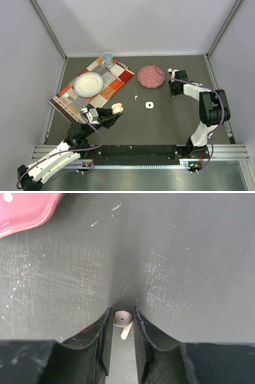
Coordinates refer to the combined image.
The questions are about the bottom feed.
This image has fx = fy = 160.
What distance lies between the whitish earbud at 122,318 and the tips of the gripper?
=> 0.008 m
